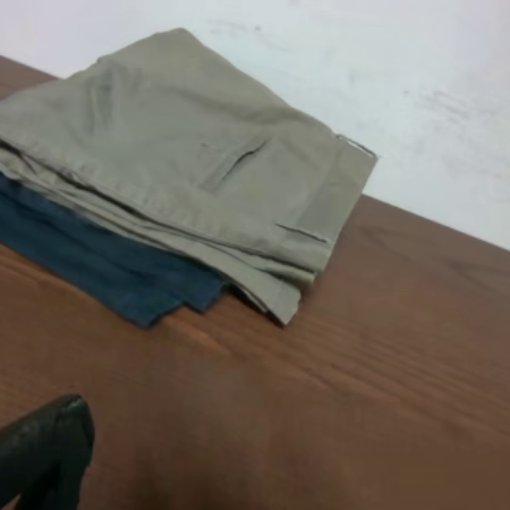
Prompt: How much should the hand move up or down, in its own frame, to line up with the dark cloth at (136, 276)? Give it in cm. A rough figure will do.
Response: It's 8 cm down in the gripper's frame.

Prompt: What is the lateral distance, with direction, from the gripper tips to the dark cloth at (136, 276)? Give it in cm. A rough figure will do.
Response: Just about 12 cm left.

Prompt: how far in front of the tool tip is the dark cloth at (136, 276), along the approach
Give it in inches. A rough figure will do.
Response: 8 in ahead.

